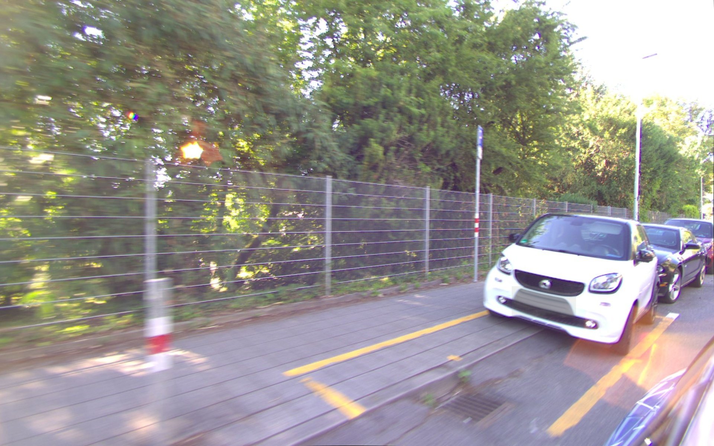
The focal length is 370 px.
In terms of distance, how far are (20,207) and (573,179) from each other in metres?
20.9

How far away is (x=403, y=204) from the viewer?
23.9 feet

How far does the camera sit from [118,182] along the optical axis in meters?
4.24

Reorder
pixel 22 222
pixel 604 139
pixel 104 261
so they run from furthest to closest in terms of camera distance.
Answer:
1. pixel 604 139
2. pixel 104 261
3. pixel 22 222

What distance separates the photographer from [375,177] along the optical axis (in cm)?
679

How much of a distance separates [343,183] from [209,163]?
2.14 meters

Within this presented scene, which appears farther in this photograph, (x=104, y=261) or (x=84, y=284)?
(x=84, y=284)

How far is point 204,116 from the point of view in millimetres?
4609

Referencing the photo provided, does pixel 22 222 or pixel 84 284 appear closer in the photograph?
pixel 22 222

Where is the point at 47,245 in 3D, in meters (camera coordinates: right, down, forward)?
(-3.17, 0.26, 3.83)

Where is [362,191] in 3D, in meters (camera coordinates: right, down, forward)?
(0.18, -0.49, 6.92)

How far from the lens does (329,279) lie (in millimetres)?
14367

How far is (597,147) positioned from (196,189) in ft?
74.3

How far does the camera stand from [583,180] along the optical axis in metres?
17.3

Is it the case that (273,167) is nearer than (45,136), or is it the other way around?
(45,136)

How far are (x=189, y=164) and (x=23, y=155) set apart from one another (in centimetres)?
170

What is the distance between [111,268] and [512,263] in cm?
490

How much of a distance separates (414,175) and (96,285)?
21.3ft

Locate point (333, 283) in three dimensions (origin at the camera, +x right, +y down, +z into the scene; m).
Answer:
(-0.64, 2.12, 12.53)

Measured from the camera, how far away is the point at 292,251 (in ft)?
36.9

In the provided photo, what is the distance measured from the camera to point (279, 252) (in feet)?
38.0

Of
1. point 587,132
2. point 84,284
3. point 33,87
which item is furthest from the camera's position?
point 587,132

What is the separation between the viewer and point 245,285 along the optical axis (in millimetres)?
11808
